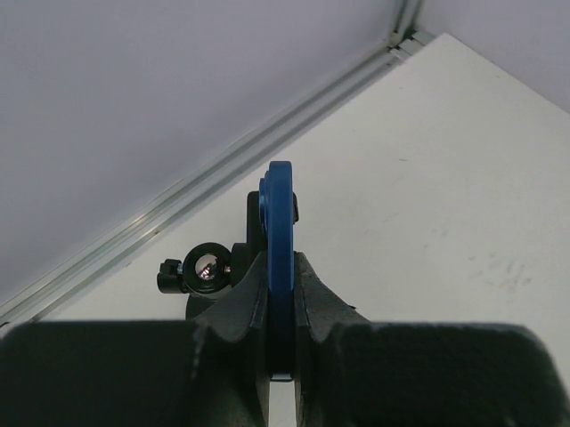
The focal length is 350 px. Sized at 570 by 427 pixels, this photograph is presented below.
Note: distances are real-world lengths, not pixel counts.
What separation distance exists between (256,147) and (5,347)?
43.4cm

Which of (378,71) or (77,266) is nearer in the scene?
(77,266)

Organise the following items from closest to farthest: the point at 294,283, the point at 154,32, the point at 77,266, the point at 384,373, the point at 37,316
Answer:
the point at 384,373
the point at 294,283
the point at 154,32
the point at 37,316
the point at 77,266

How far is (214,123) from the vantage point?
0.421 meters

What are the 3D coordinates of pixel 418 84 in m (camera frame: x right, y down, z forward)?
(0.171, -0.176, 0.455)

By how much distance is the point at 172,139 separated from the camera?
0.392m

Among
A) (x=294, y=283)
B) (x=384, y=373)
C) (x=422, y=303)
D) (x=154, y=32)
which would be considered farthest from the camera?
(x=422, y=303)

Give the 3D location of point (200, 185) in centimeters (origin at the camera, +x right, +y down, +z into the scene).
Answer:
(-10.8, -4.2, 43.7)

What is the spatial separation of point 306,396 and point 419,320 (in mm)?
304

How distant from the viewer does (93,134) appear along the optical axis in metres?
0.318

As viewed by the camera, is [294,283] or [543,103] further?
[543,103]

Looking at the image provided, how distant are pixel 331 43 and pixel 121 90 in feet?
0.934

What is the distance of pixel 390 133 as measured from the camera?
0.423 m

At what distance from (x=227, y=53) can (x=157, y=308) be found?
26.7 centimetres

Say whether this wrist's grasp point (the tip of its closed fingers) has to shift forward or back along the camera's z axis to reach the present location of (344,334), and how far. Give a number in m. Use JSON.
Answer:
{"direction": "back", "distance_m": 0.116}

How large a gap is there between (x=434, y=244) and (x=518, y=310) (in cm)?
9.8

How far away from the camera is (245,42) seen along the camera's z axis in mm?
362

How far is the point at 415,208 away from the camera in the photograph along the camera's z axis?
1.250ft

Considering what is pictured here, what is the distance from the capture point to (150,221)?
16.52 inches

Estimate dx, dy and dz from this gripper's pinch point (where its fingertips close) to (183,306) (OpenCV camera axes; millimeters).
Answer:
(-101, 69, 194)

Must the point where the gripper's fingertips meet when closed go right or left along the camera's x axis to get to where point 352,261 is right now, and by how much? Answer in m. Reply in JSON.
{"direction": "right", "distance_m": 0.068}

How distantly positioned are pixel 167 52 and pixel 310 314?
306 mm

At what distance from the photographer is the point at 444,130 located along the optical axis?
1.388 ft

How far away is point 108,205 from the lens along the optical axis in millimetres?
397

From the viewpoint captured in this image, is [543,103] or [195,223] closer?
[195,223]

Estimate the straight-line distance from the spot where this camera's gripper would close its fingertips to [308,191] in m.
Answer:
0.250

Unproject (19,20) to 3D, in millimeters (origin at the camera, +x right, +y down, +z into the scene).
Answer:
(-172, -128, 223)
